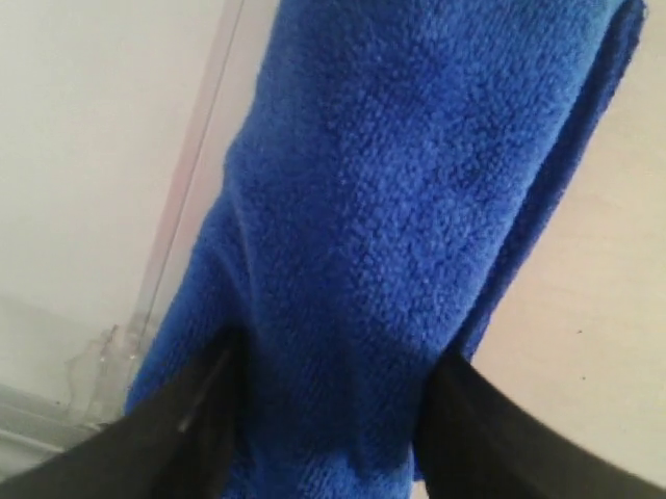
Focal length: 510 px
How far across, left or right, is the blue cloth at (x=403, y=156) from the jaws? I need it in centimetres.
About 1.4 centimeters right.
